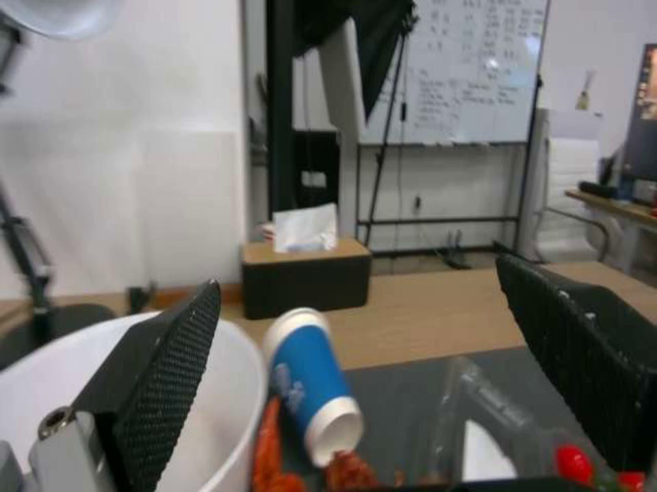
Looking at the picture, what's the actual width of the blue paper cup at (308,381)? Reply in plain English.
Around 64 millimetres across.
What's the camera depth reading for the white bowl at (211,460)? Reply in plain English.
Approximately 299 millimetres.
